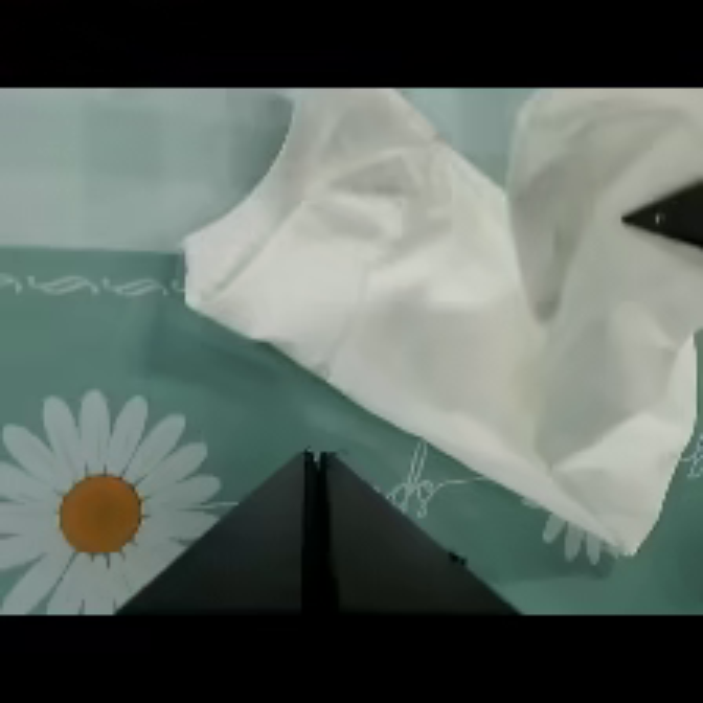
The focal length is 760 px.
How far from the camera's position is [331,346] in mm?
404

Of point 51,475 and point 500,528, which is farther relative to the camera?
point 500,528

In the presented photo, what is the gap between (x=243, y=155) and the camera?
1.364 feet

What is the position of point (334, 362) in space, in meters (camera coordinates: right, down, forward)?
(0.004, -0.001, 0.405)

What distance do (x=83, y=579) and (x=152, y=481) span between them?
5.5 centimetres

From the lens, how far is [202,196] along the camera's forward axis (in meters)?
0.40

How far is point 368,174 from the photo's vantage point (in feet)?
1.40

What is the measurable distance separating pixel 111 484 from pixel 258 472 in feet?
0.25

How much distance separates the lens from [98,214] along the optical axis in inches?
14.86

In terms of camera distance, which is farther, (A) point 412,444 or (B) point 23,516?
(A) point 412,444

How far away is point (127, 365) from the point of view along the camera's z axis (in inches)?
14.76

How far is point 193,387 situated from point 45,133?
0.14 m

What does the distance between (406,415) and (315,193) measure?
13.3 centimetres

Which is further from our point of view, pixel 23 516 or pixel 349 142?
pixel 349 142

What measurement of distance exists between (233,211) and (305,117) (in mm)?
70

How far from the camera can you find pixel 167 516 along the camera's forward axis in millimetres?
374

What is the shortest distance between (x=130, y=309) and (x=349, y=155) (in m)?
0.15

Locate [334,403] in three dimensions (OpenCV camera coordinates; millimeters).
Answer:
(4, 22, 423)

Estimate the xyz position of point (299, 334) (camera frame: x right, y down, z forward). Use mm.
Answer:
(-15, -16, 399)

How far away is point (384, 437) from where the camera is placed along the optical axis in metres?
0.43

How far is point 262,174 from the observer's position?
16.54 inches
